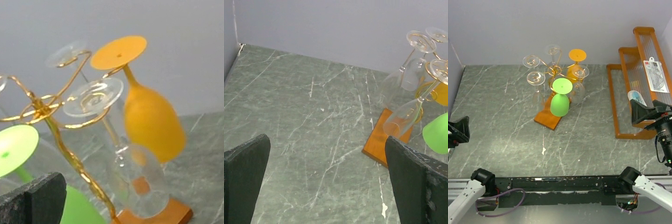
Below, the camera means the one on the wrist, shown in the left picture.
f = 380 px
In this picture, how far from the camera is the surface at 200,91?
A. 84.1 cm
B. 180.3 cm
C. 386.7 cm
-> A
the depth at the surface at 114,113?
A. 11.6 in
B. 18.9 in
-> B
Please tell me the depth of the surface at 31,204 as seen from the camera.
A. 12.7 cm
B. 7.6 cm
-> A
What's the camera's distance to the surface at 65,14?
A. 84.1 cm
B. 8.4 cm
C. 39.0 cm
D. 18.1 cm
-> A
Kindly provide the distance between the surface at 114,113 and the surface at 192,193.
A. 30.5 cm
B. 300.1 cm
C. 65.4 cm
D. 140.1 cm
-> A
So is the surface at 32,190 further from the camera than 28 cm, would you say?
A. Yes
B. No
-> B
